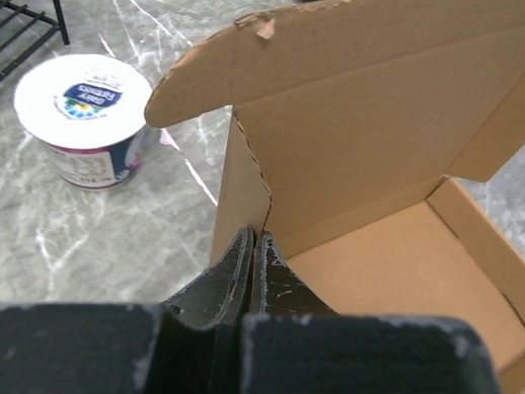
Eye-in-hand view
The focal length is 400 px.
check: width of the yogurt cup < 14 centimetres?
(A) No
(B) Yes
=> (B)
Seen from the camera, which is farther off, the box near (x=369, y=96) or the yogurt cup?
(A) the yogurt cup
(B) the box
=> (A)
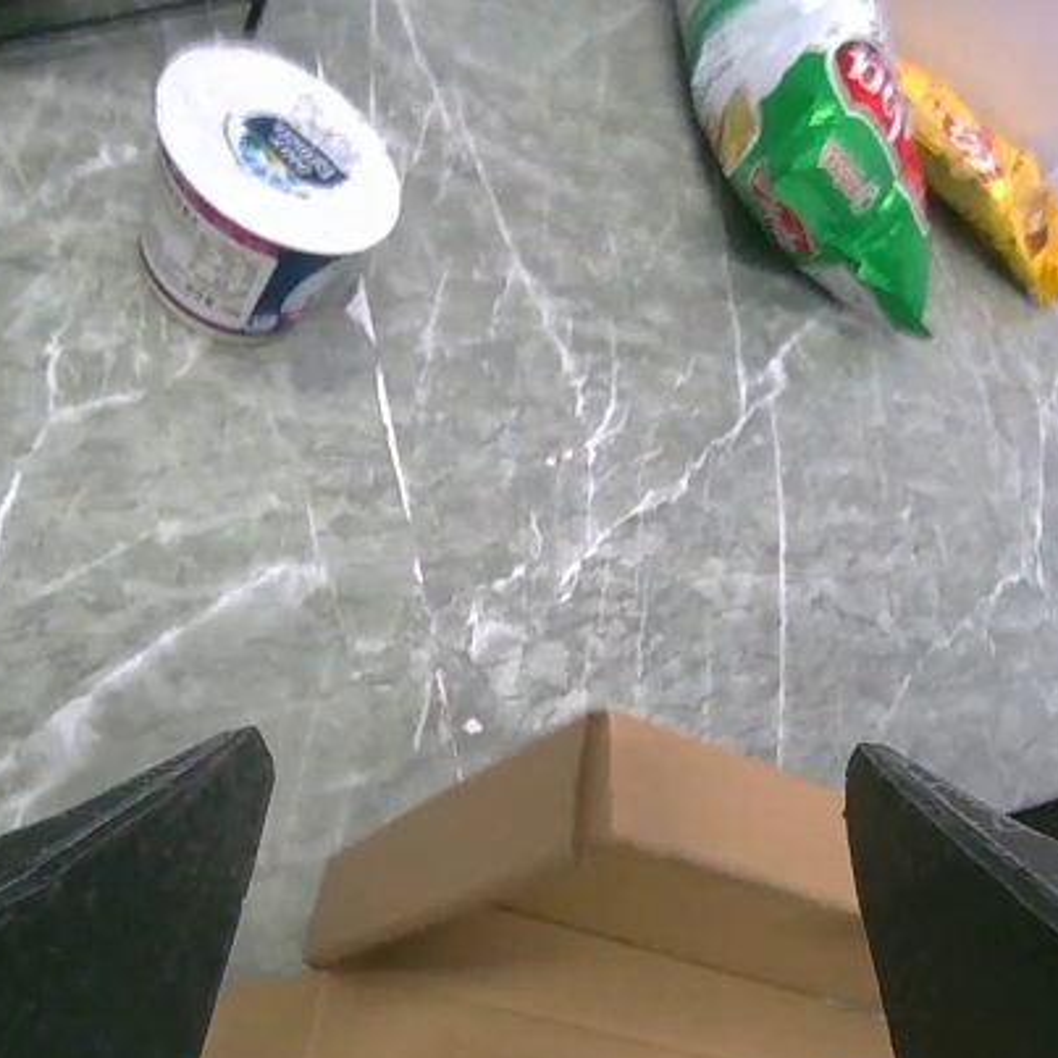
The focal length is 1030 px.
Seen from the camera, which is farther off, the green chip bag or the yogurt cup?
(A) the green chip bag
(B) the yogurt cup
=> (A)
